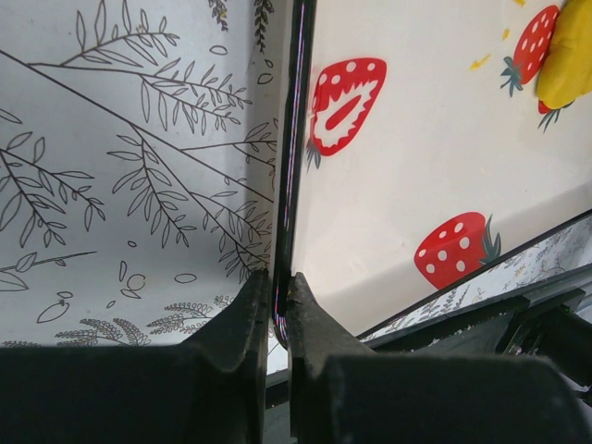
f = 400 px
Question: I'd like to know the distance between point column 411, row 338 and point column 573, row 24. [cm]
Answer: 19.2 centimeters

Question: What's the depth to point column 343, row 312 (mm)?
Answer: 195 millimeters

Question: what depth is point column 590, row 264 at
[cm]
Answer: 51.9 centimeters

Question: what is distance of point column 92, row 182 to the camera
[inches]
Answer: 3.9 inches

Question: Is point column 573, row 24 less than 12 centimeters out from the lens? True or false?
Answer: False

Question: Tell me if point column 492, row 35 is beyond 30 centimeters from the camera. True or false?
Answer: False

